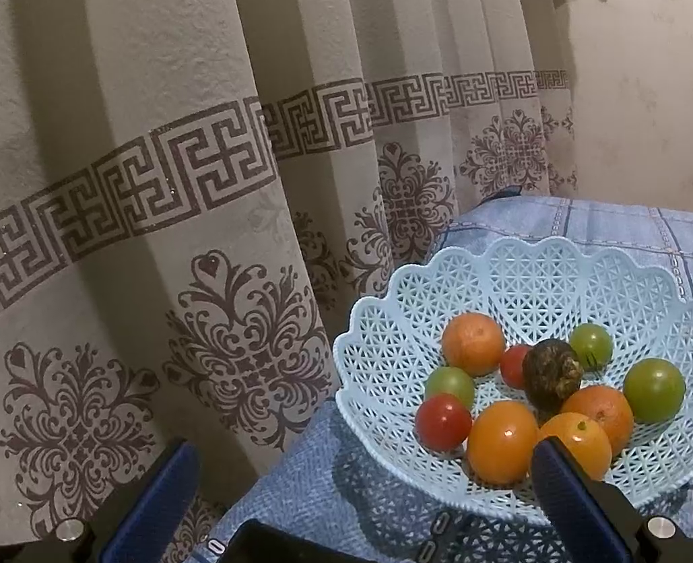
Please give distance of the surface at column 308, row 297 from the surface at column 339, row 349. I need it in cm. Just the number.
5.2
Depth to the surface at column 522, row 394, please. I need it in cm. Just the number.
21.9
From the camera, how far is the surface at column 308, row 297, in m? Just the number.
0.251
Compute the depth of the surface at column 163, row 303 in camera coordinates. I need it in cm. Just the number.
21.8
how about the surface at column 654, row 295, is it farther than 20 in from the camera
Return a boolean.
False
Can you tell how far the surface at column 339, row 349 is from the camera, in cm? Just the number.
21.1
